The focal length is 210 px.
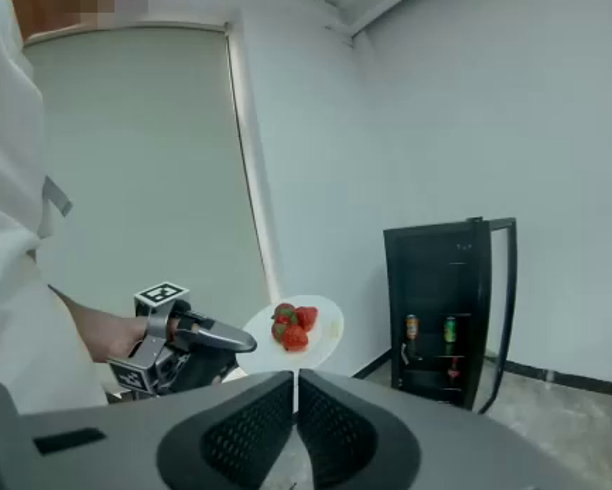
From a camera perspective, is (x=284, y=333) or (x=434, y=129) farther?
(x=434, y=129)

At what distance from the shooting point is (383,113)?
1460mm

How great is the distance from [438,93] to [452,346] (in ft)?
5.052

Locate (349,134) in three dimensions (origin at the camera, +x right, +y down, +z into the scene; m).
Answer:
(0.284, -0.724, 1.326)

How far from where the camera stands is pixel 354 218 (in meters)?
1.301

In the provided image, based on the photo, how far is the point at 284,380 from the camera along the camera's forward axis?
8.8cm

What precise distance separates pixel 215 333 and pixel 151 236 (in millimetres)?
813

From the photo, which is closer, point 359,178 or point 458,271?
point 458,271

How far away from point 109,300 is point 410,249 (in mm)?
1371

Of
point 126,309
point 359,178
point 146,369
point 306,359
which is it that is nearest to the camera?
point 146,369

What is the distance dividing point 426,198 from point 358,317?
0.935 metres

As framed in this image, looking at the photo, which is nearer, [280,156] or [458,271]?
[458,271]

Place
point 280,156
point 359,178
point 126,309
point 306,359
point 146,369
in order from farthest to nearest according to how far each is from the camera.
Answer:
1. point 359,178
2. point 280,156
3. point 126,309
4. point 306,359
5. point 146,369

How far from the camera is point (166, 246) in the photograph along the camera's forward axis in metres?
0.852

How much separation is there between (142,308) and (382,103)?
6.105ft

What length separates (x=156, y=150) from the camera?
830mm

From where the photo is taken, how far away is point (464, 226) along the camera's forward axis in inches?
27.61

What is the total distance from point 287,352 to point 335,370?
3.717 feet

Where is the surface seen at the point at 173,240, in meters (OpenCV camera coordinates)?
(-0.595, -0.030, 0.870)

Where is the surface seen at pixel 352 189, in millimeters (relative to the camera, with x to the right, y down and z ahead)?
(288, -346, 1309)

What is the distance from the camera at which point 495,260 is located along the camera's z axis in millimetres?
788

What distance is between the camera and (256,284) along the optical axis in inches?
42.18

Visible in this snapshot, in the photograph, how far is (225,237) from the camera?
1.001m
